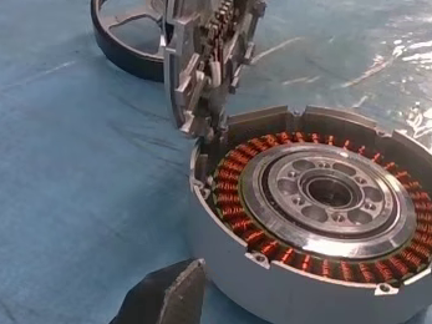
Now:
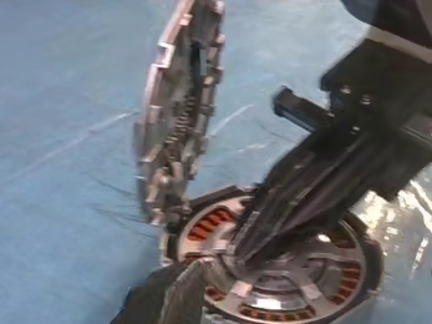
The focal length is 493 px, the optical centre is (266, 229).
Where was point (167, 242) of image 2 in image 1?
[197, 162]
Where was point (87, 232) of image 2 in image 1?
[100, 151]
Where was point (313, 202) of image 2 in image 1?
moved
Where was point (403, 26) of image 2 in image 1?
out of view
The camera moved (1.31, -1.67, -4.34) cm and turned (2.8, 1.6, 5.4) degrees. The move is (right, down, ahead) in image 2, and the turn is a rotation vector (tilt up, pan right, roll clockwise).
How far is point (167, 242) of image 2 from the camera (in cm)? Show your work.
Same point in image 1: (197, 162)
Lens distortion: small
With the camera's turn undone = (197, 162) rotated by (-2.8, -1.6, -5.4) degrees = (178, 194)
Disparity in y = 194 - 242 = -48 px
Pixels from centre = 194 - 229 = -35 px
Depth = (focal length × move down - pixels from centre × move ahead) / disparity = (493 × (-1.67) - (-35) × (-4.34)) / (-48) = (-823.31 - 151.9) / (-48) = -975.21 / (-48) = 20.3 cm
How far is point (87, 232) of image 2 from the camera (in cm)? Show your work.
Same point in image 1: (100, 151)
Lens distortion: small
With the camera's turn undone = (100, 151) rotated by (-2.8, -1.6, -5.4) degrees = (80, 191)
Disparity in y = 191 - 232 = -41 px
Pixels from centre = 191 - 229 = -38 px
Depth = (focal length × move down - pixels from centre × move ahead) / disparity = (493 × (-1.67) - (-38) × (-4.34)) / (-41) = (-823.31 - 164.92) / (-41) = -988.23 / (-41) = 24.1 cm
